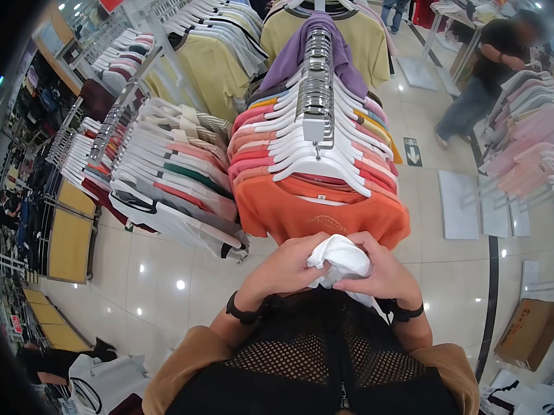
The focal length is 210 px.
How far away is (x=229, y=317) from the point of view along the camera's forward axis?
0.339 metres

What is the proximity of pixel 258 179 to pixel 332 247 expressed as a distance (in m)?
0.216

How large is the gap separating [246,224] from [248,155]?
0.220 meters

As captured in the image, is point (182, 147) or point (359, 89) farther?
point (182, 147)

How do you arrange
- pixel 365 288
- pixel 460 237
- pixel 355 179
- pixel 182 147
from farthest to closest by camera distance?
pixel 460 237 → pixel 182 147 → pixel 355 179 → pixel 365 288

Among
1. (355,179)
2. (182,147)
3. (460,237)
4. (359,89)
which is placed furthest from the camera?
(460,237)

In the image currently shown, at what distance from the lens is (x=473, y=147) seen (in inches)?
51.58

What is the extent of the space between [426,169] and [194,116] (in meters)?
1.688

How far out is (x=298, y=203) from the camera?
50.4 centimetres

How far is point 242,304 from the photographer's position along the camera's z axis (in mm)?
331

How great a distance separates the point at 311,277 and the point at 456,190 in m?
1.712

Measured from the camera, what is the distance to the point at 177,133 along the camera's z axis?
488 millimetres

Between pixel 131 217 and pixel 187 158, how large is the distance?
427 millimetres

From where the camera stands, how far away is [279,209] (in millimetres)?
536

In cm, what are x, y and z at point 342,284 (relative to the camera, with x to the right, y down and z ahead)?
(9.6, 11.8, 29.8)

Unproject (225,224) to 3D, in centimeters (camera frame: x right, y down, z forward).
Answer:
(-14.4, 4.7, 58.7)

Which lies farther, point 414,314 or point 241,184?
point 241,184

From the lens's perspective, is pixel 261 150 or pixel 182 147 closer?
pixel 261 150

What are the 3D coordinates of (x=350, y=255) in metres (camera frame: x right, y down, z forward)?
(0.105, 0.070, 0.292)

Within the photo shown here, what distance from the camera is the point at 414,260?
1290mm

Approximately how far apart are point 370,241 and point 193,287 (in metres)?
1.436

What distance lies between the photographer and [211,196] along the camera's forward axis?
541 mm

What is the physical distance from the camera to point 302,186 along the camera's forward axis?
435 millimetres
